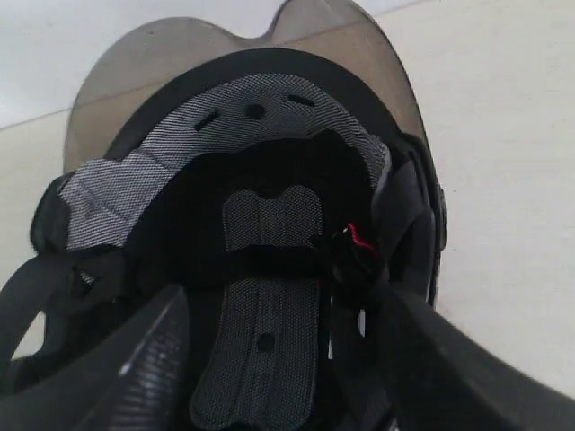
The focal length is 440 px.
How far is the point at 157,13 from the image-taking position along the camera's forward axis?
0.356 m

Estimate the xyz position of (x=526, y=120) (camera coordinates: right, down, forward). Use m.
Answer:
(0.169, -0.054, 0.314)

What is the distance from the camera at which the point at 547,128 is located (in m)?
0.308

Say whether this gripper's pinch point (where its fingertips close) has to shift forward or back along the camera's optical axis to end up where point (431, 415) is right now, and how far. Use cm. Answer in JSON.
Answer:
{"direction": "back", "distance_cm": 3.5}

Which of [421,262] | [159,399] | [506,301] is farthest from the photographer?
[506,301]

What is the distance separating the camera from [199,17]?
36.5 cm

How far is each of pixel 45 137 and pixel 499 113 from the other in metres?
0.438

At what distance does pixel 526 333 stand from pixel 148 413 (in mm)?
269

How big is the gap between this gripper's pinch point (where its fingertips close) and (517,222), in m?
0.239

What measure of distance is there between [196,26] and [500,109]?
0.841 ft

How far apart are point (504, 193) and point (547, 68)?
97mm

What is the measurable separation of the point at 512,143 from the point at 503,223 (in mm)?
58

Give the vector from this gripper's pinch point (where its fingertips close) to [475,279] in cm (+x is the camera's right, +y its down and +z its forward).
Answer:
(12.8, 2.4, 18.0)

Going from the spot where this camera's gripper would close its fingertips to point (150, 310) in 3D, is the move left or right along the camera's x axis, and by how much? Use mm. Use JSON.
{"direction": "left", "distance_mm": 30}

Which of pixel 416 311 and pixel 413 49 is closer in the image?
pixel 416 311

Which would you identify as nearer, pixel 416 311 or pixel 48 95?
pixel 416 311

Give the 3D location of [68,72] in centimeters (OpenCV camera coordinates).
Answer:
(-20.5, -11.8, 42.2)

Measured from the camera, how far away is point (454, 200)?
318 millimetres

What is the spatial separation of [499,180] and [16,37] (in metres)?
0.390

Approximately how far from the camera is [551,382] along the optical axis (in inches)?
10.74

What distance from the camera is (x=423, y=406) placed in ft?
0.294

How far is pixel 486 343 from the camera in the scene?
0.950ft

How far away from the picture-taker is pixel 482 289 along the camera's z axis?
298mm

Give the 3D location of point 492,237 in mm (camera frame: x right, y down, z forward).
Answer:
(140, 27, 303)

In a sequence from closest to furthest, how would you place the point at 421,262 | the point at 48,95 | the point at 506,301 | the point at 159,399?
1. the point at 159,399
2. the point at 421,262
3. the point at 506,301
4. the point at 48,95

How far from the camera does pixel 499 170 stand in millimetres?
312
